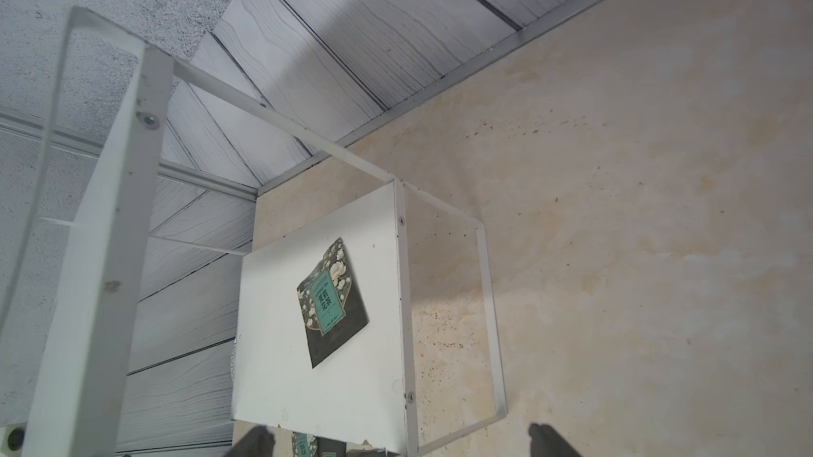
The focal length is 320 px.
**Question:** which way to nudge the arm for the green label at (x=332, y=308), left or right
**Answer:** Left

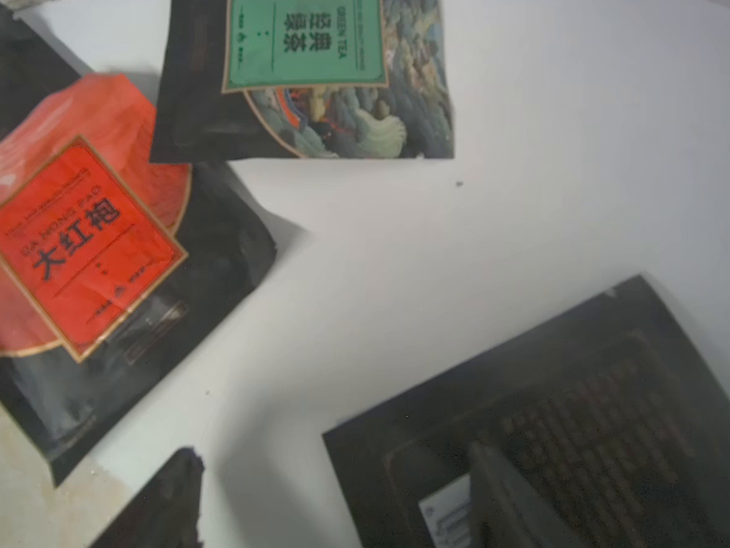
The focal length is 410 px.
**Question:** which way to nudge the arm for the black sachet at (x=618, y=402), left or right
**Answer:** Right

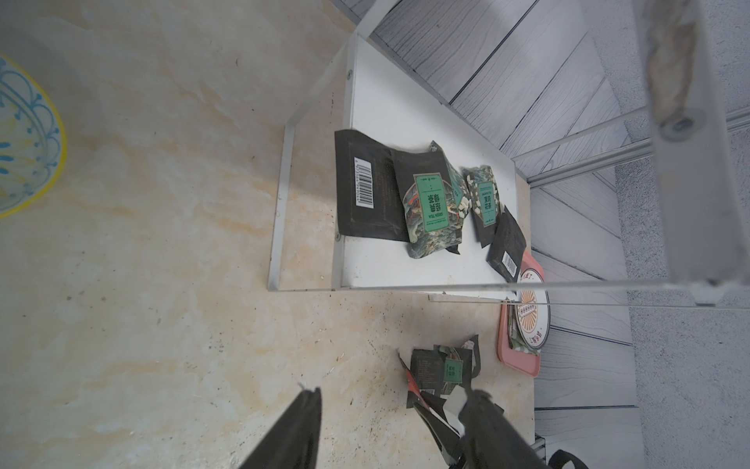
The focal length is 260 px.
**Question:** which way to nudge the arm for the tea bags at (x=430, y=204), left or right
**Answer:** Right

